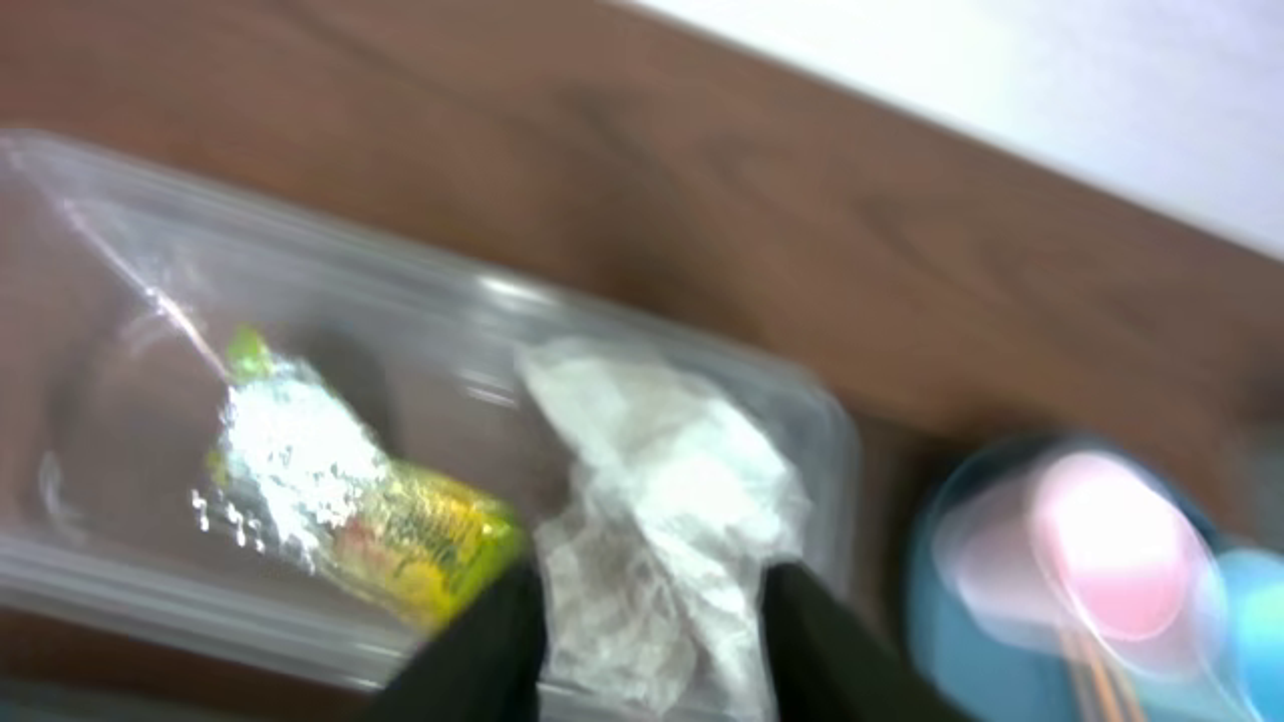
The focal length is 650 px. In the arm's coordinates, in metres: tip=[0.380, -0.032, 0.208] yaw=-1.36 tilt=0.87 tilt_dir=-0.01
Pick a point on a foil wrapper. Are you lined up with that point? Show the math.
Foil wrapper: at (382, 524)
Spot straight below the gripper: (517, 614)
Error right in the picture ≈ -0.062 m
Error up in the picture ≈ 0.036 m
Picture right, in the arm's axes = (cos(yaw), sin(yaw)) = (cos(-1.36), sin(-1.36)) = (0.209, -0.978)
Picture up, in the arm's axes = (-sin(yaw), cos(yaw)) = (0.978, 0.209)
Move = error right × picture right + error up × picture up = -0.062 × (0.209, -0.978) + 0.036 × (0.978, 0.209) = (0.022, 0.068) m
Goal = tip + move = (0.380, -0.032) + (0.022, 0.068) = (0.402, 0.036) m
Length of the move = √(0.022² + 0.068²) = 0.071 m
Lined up (within 0.02 m)? 0.071 ≥ 0.02, so no
